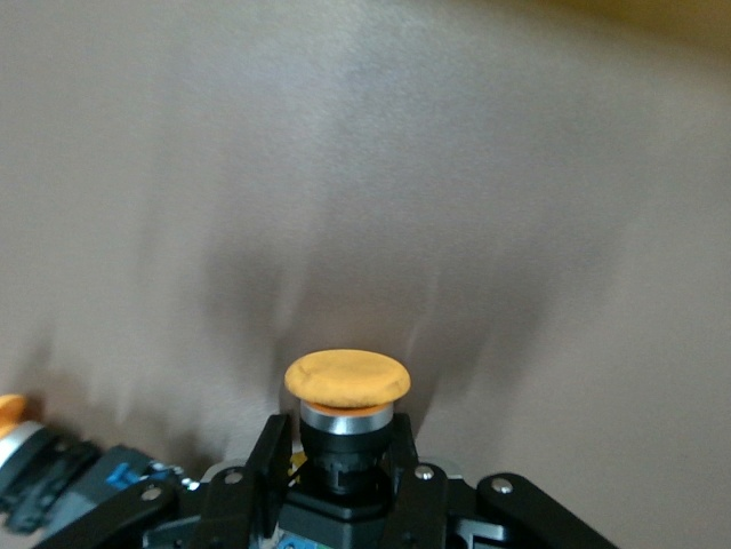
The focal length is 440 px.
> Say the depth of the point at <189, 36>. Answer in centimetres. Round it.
The estimated depth of the point at <189, 36> from the camera is 14 centimetres.
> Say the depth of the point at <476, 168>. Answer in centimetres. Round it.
The estimated depth of the point at <476, 168> from the camera is 15 centimetres.
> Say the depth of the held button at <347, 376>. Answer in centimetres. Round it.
The estimated depth of the held button at <347, 376> from the camera is 13 centimetres.
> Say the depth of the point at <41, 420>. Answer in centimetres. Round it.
The estimated depth of the point at <41, 420> from the camera is 16 centimetres.
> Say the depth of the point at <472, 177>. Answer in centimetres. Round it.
The estimated depth of the point at <472, 177> from the camera is 15 centimetres.
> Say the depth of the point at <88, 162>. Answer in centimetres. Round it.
The estimated depth of the point at <88, 162> from the camera is 15 centimetres.
